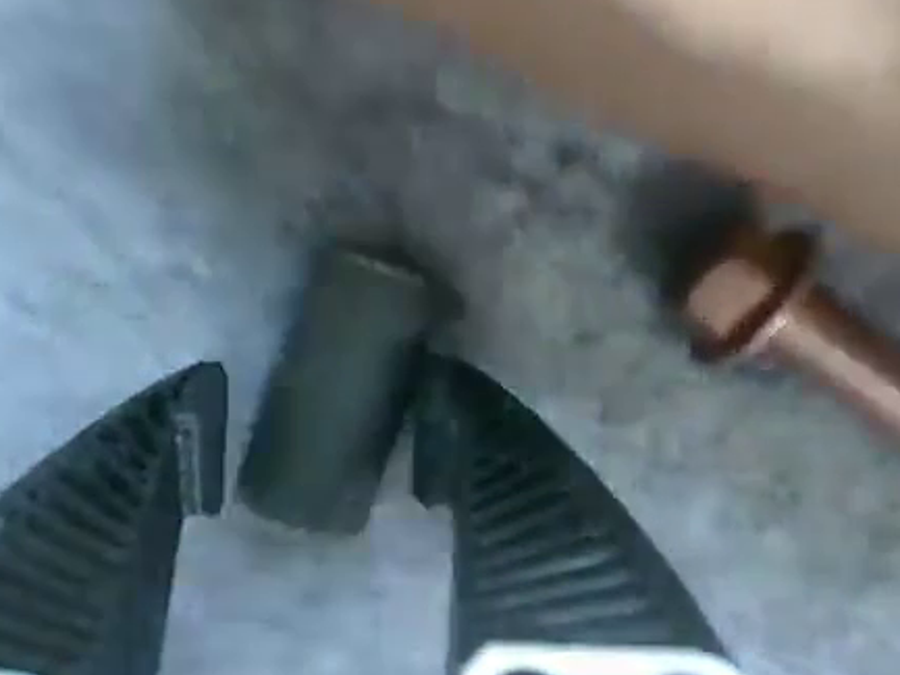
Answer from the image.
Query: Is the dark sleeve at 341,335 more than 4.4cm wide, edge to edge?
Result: no
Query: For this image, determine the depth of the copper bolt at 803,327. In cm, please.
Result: 11.8cm
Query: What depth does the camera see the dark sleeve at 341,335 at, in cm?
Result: 12.5cm
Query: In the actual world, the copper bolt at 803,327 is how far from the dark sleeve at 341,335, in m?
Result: 0.058m
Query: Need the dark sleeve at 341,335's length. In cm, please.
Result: 3.8cm
